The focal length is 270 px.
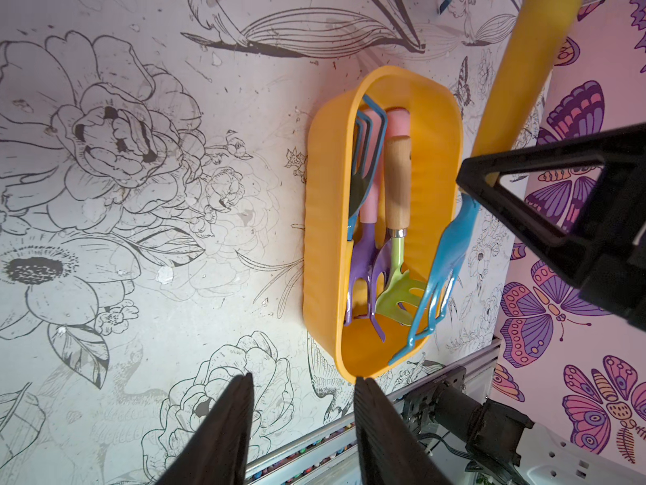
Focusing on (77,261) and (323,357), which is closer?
(77,261)

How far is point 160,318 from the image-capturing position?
0.19 m

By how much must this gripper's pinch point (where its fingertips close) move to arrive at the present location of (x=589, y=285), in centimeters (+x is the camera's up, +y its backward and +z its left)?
(3.4, -1.5, -10.7)

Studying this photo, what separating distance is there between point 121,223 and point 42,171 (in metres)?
0.04

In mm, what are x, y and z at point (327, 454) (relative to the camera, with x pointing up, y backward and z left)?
(-244, -337, -4)

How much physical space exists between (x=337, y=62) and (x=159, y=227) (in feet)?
0.66

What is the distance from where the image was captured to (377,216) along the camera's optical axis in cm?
27.8

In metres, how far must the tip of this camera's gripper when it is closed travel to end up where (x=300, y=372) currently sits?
0.20

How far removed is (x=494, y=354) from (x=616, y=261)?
68.5 cm

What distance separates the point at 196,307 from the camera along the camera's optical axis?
20.4 centimetres

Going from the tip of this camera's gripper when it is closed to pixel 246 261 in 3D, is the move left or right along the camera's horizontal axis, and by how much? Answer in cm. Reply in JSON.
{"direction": "left", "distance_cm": 5.8}

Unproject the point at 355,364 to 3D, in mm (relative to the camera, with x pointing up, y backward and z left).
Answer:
(-106, -257, -29)

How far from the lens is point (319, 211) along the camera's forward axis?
0.737ft

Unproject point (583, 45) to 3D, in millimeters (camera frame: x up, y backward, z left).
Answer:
(376, -587, -531)

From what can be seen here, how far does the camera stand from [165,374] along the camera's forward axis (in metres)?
0.20

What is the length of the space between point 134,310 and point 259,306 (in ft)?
0.31

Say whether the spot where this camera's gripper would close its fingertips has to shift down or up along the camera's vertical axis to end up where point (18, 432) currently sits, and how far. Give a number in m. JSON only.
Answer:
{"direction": "down", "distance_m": 0.056}

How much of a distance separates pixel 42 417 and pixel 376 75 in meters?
0.30

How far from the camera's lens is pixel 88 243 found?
0.15m

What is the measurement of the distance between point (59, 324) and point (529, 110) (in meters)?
0.28

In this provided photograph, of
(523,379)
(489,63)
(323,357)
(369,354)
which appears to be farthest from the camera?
(523,379)

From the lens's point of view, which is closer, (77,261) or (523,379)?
(77,261)

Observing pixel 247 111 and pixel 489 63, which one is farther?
pixel 489 63

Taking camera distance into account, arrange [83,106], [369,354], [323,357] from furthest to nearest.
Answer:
[323,357], [369,354], [83,106]

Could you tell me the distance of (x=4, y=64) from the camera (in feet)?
0.40

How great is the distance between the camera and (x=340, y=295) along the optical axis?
8.16 inches

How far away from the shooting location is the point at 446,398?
18.68 inches
